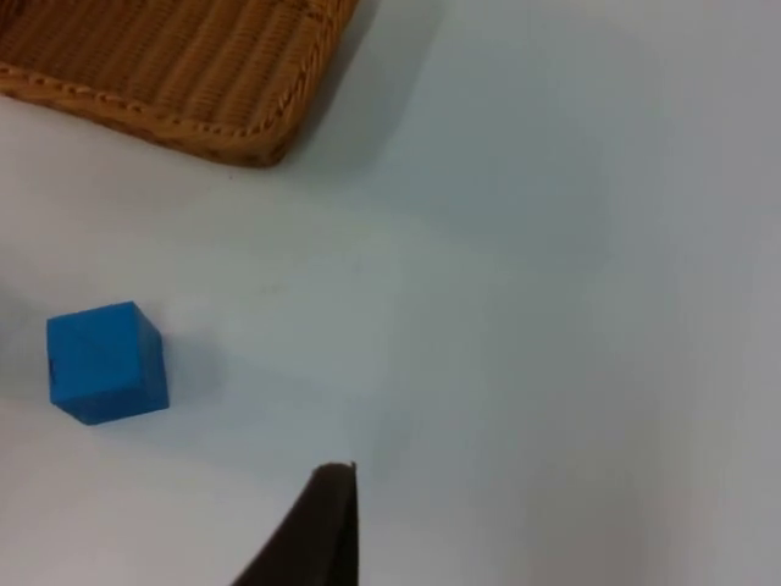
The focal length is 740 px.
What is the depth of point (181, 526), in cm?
41.4
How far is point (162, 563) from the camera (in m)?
0.41
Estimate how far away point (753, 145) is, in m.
0.50
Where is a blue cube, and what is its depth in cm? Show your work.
Pixel: (106, 364)
Opposite edges: (49, 376), (163, 352)
Span in the image = sqrt((163 - 49)**2 + (376 - 352)**2) = 116 px
Physical span ~ 6.7 cm
Depth = focal length * physical span / span in the image = 740 * 6.7 / 116 = 42.7 cm
